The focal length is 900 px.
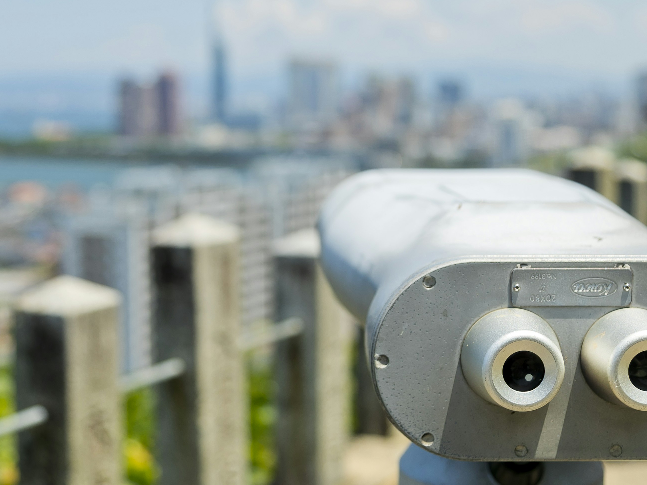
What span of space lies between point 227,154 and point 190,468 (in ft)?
171

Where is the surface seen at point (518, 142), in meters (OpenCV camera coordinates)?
(5.18, -2.67, 23.99)

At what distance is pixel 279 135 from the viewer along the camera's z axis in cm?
6547

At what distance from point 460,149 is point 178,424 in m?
32.8

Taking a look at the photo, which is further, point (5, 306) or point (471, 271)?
point (5, 306)

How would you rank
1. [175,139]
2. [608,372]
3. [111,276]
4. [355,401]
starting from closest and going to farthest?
[608,372] < [355,401] < [111,276] < [175,139]

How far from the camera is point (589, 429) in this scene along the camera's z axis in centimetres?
95

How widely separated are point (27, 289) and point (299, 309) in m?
1.18

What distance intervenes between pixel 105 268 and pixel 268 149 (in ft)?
153

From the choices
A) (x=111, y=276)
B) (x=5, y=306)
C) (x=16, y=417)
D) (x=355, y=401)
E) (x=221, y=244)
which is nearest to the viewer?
(x=16, y=417)

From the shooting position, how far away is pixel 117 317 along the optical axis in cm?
203

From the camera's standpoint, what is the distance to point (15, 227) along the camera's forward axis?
17.9 m

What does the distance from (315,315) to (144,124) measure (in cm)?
6264

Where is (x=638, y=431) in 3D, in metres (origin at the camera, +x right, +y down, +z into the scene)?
(0.33, 0.20, 0.96)

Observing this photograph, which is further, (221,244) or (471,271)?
(221,244)

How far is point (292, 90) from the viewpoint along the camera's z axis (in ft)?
258

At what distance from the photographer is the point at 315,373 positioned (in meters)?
2.98

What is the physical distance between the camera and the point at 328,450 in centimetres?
299

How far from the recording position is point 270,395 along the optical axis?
150 inches

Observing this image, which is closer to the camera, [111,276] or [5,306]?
[5,306]

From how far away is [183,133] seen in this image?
6878cm

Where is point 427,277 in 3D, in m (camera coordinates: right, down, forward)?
(0.10, 0.04, 0.92)

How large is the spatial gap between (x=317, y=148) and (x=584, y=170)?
46912 millimetres
